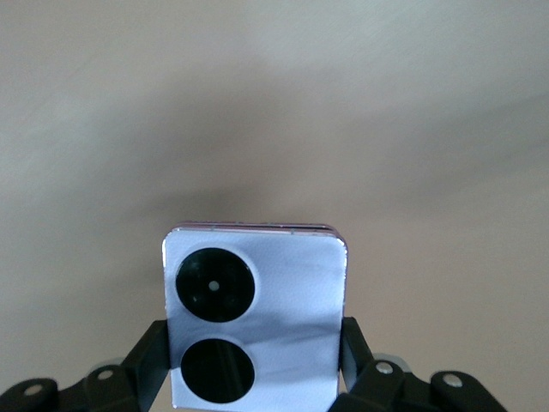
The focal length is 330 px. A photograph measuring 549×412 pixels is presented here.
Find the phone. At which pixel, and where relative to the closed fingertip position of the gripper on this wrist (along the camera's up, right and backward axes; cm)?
[258,310], offset (1.9, 0.4, 3.3)

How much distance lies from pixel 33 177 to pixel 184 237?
9.30 inches

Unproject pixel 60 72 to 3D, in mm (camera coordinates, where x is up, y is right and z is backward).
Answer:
(103, -165, -251)

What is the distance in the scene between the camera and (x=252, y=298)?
0.129 meters

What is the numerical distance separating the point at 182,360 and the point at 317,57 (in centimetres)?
21.7

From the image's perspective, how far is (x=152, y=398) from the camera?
12.8cm

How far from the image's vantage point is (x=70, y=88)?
0.256 metres

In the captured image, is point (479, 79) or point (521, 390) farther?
point (521, 390)

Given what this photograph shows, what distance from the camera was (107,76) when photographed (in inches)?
9.92

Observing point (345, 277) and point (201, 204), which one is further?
point (201, 204)

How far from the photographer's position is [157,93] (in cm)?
25.6

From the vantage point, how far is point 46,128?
0.267 m

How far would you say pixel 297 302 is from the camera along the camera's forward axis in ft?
0.425

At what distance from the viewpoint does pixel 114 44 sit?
0.798ft

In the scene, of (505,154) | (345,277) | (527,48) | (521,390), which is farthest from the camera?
(521,390)

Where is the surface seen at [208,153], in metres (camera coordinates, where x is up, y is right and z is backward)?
(0.045, -0.056, -0.273)

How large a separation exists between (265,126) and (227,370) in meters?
0.185

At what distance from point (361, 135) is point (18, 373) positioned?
1.468ft
